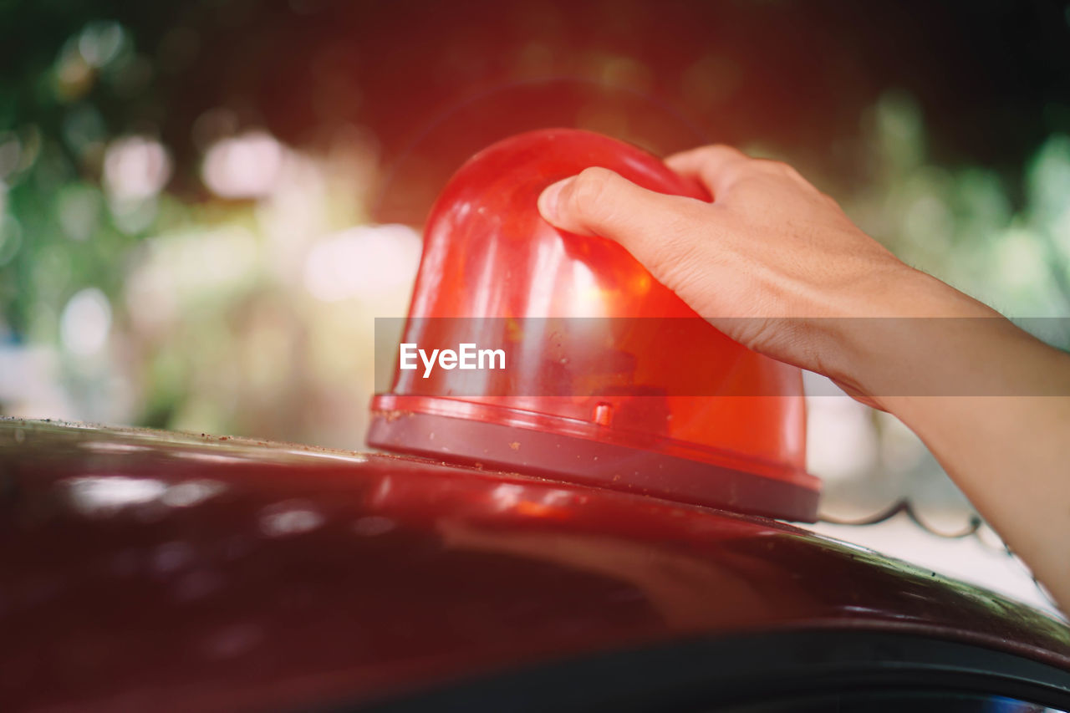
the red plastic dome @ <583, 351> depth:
30.7 cm
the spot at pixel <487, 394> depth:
30.8 cm
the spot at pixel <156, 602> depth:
16.3 cm
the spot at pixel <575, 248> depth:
31.2 cm
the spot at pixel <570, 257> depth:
31.1 cm
